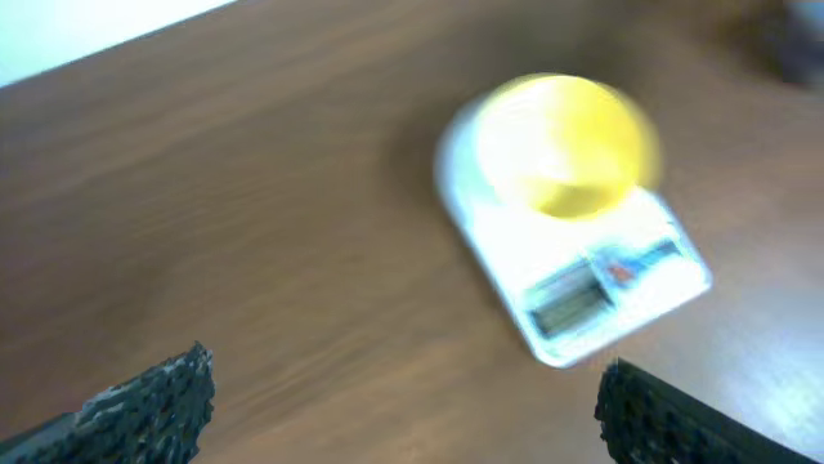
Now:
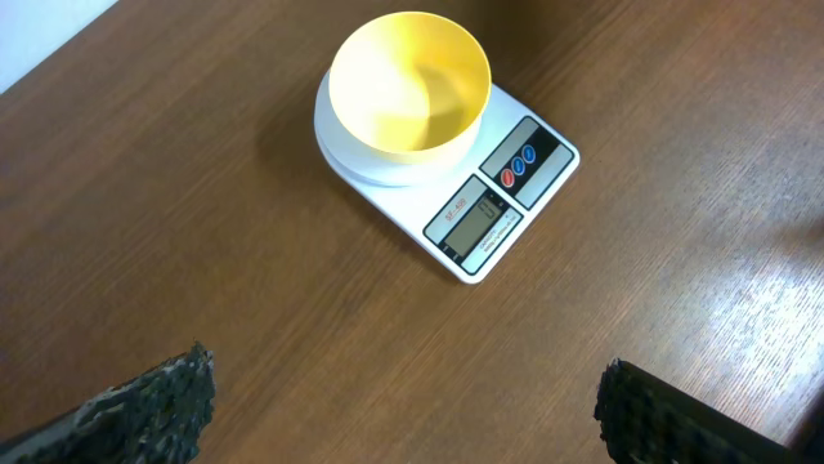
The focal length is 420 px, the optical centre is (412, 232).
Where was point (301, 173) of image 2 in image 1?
[412, 190]
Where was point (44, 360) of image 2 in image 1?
[115, 275]
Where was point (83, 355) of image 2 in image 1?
[149, 284]
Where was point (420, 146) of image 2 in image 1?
[544, 210]
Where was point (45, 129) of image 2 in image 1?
[196, 66]
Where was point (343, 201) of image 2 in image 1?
[443, 233]
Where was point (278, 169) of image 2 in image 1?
[391, 178]
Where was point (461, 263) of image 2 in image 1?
[545, 340]
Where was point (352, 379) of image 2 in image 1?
[391, 414]
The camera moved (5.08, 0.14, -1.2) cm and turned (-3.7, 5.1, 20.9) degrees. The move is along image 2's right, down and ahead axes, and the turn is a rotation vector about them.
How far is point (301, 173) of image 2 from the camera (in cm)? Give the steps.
In image 1: (412, 190)
Lens distortion: small
Corrected for the turn = (412, 190) rotated by (3.7, -5.1, -20.9) degrees = (355, 172)
Shift in x = 355 - 301 = 54 px
Pixels from centre = 355 - 412 = -57 px
Depth = (focal length · move right - pixels from centre · move ahead) / shift = (420 · 5.08 - (-57) · (-1.2)) / 54 = (2133.6 - 68.4) / 54 = 2065.2 / 54 = 38.2 cm
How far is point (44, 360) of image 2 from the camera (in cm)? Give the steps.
In image 1: (115, 275)
Lens distortion: small
Corrected for the turn = (115, 275) rotated by (3.7, -5.1, -20.9) degrees = (93, 366)
Shift in x = 93 - 44 = 49 px
Pixels from centre = 93 - 412 = -319 px
Depth = (focal length · move right - pixels from centre · move ahead) / shift = (420 · 5.08 - (-319) · (-1.2)) / 49 = (2133.6 - 382.8) / 49 = 1750.8 / 49 = 35.7 cm
